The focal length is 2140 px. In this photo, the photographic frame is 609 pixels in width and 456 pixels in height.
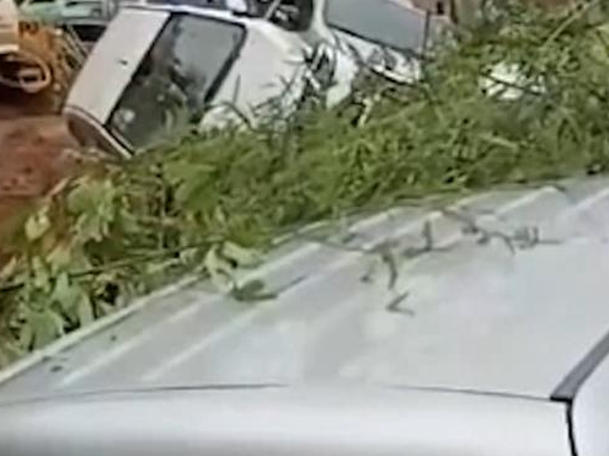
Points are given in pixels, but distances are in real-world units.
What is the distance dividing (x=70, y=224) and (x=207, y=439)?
1.86 meters

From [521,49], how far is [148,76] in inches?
228

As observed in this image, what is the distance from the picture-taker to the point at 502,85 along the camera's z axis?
21.2ft

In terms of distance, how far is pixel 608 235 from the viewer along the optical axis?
3.70m

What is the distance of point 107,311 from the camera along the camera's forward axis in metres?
3.86

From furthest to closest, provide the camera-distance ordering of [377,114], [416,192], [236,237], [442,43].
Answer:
[442,43] > [377,114] > [416,192] > [236,237]

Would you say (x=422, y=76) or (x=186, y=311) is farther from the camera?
(x=422, y=76)

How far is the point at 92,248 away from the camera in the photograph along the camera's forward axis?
4.28 metres

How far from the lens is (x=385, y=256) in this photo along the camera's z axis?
11.5 ft

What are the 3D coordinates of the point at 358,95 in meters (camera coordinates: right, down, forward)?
(0.15, -0.38, 6.13)

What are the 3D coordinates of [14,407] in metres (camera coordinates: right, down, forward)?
(-0.38, 0.23, 2.76)

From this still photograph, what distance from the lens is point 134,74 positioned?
12630mm

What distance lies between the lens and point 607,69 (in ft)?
22.2

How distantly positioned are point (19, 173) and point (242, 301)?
2922 millimetres

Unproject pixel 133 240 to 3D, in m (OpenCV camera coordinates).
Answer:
(-0.35, 0.03, 4.33)

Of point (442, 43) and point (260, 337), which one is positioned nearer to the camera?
point (260, 337)

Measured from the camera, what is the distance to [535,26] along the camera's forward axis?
7.41 meters

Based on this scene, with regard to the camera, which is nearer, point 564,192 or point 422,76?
point 564,192

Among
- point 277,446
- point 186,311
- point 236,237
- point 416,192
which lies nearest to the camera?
point 277,446

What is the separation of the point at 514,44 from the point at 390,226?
3325mm

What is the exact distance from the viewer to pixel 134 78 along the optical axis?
12.6m

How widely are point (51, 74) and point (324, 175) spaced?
1959 centimetres

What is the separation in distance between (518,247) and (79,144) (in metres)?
4.62
